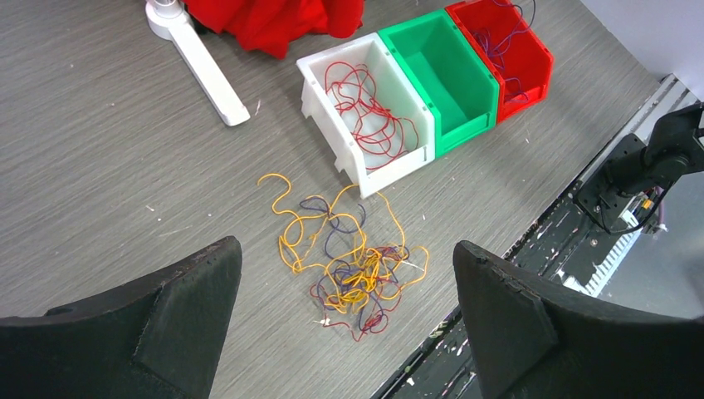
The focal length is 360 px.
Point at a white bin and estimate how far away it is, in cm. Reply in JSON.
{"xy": [365, 50], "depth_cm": 47.9}
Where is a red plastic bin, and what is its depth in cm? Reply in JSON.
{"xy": [487, 18], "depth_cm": 56.9}
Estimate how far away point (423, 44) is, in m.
0.558
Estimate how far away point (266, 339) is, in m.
0.407
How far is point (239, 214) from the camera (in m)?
0.440
